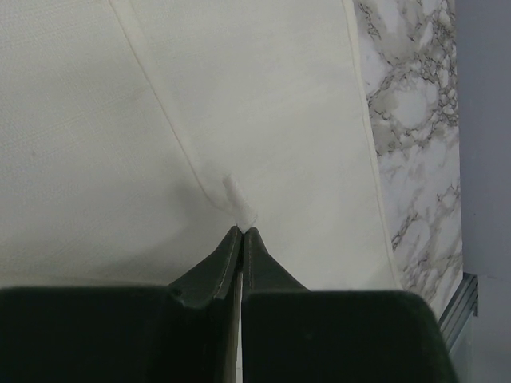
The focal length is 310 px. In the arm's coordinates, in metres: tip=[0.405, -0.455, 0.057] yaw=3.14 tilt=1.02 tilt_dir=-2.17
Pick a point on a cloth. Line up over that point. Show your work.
Cloth: at (136, 103)
Going straight down, the gripper lands at: (206, 225)
Gap right in the picture ≈ -0.038 m
Gap up in the picture ≈ 0.061 m
Picture right, in the arm's axes = (cos(yaw), sin(yaw)) = (cos(3.14), sin(3.14)) = (-1.000, 0.002)
Picture up, in the arm's axes = (-sin(yaw), cos(yaw)) = (-0.002, -1.000)
Move = gap right × picture right + gap up × picture up = -0.038 × (-1.000, 0.002) + 0.061 × (-0.002, -1.000) = (0.038, -0.061) m
New position = tip + move = (0.405, -0.455) + (0.038, -0.061) = (0.443, -0.516) m
Distance to move = √(0.038² + (-0.061)²) = 0.072 m
Lined up already (within 0.02 m)? 0.072 ≥ 0.02, so no
